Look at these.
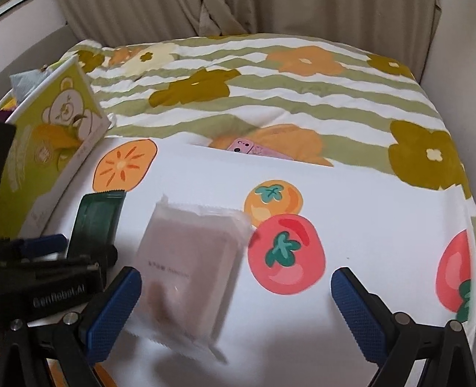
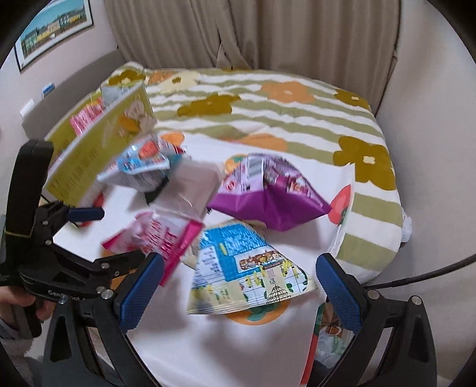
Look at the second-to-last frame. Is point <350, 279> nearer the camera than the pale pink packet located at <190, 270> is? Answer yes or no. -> yes
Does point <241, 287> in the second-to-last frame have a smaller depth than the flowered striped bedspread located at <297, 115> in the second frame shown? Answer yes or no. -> yes
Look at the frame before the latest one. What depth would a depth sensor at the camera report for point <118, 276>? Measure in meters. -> around 0.089 metres
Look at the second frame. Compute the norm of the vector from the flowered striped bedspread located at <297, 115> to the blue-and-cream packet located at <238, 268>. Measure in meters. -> around 0.638 metres
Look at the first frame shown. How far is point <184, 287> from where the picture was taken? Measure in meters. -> around 0.109 metres
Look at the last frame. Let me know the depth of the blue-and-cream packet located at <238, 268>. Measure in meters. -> around 0.132 metres
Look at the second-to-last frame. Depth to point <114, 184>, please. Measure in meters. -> around 0.189 metres
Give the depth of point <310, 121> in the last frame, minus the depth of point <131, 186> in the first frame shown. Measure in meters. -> 0.393 metres
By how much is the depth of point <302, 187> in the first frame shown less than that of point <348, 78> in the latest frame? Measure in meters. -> 0.592 metres
